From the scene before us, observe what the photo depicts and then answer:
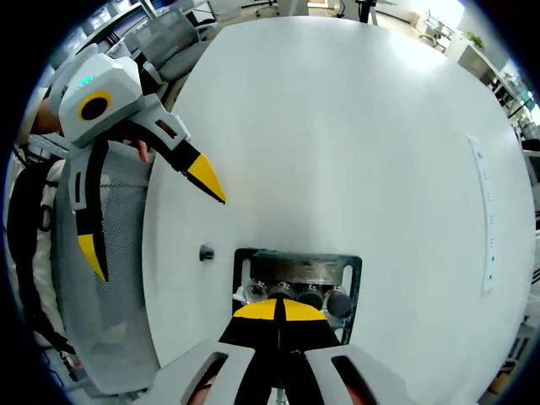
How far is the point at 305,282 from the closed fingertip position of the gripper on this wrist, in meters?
0.03

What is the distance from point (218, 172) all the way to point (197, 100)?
0.527ft

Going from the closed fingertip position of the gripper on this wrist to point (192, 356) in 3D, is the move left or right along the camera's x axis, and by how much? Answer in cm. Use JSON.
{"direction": "left", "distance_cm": 3.5}

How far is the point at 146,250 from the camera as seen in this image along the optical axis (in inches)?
8.43

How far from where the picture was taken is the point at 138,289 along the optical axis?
0.23 metres

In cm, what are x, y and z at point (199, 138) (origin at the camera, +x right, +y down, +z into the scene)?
(-11.4, -11.2, 22.6)

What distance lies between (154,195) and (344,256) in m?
0.27

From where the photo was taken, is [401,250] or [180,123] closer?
[180,123]

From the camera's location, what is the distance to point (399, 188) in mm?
182

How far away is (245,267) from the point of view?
190mm

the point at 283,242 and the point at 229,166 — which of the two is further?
the point at 229,166

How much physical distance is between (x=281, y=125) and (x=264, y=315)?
0.701 ft

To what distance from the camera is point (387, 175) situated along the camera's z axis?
7.33 inches

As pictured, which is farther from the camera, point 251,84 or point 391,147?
point 251,84

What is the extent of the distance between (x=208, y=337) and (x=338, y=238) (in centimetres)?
20.8

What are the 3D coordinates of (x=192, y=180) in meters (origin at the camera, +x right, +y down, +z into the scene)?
(-0.074, -0.030, 0.142)

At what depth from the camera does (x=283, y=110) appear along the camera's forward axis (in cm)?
21.5

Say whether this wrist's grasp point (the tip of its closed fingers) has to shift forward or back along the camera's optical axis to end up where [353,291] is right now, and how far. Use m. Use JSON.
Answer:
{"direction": "forward", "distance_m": 0.044}

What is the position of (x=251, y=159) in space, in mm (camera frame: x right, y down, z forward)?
(-33, -69, 210)

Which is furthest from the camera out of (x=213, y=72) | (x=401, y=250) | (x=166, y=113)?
(x=213, y=72)

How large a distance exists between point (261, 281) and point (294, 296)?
3.1cm

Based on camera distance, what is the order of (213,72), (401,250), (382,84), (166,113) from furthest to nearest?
(213,72) > (382,84) > (401,250) > (166,113)

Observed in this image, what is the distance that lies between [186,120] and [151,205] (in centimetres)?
14.8

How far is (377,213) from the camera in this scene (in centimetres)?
18.2

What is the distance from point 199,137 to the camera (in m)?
0.23

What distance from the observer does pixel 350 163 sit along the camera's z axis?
19.4 cm

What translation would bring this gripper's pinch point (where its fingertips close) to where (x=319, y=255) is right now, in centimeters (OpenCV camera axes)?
(3.8, -2.2, 5.1)
